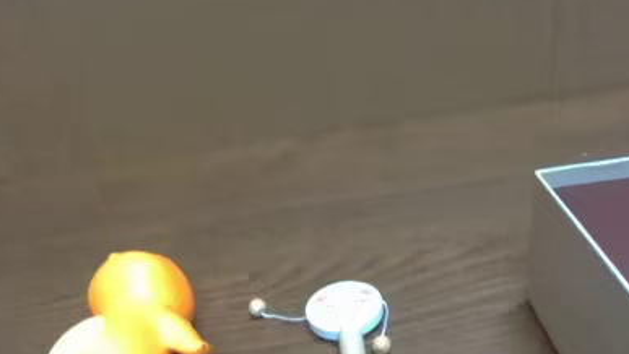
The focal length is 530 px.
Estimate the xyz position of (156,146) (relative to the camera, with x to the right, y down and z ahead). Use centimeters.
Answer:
(-18.5, -3.5, 61.9)

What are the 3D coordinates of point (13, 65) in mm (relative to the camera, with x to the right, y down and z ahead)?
(-329, -121, 575)

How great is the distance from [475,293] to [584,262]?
11.0 cm

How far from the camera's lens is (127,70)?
0.578 meters

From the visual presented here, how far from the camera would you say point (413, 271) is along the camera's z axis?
0.369 metres

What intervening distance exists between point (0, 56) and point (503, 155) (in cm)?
53.1

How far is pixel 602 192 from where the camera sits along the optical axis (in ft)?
0.952

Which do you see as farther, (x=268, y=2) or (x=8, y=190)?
(x=8, y=190)

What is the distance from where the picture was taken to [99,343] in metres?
0.249

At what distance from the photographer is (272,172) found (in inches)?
21.39

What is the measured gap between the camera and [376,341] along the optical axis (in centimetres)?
30.7

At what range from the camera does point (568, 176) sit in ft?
0.929

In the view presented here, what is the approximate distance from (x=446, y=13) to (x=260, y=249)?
313mm

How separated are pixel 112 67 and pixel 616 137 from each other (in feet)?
1.669

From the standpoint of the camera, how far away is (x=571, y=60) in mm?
575

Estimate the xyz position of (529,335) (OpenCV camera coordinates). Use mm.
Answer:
(124, 92, 302)

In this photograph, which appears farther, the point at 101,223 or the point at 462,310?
the point at 101,223

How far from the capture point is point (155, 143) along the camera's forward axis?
24.33 inches

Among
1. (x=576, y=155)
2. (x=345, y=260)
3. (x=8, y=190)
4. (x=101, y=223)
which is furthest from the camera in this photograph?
(x=8, y=190)

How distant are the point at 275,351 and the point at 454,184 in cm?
22.7

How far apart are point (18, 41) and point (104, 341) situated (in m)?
0.441

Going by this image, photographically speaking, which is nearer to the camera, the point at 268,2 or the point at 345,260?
the point at 345,260

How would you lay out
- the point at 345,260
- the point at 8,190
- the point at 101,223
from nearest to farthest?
the point at 345,260, the point at 101,223, the point at 8,190
